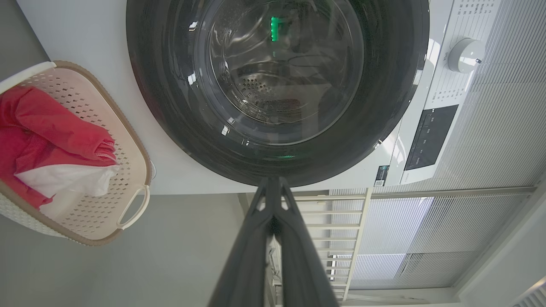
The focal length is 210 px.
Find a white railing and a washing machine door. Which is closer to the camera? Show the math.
White railing: pixel (339, 226), depth ≈ 143.5 cm
Washing machine door: pixel (170, 106), depth ≈ 37.0 cm
Depths: 37.0 < 143.5
Closer: washing machine door
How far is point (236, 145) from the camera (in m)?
0.430
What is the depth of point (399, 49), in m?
0.309
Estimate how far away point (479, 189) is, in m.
1.252
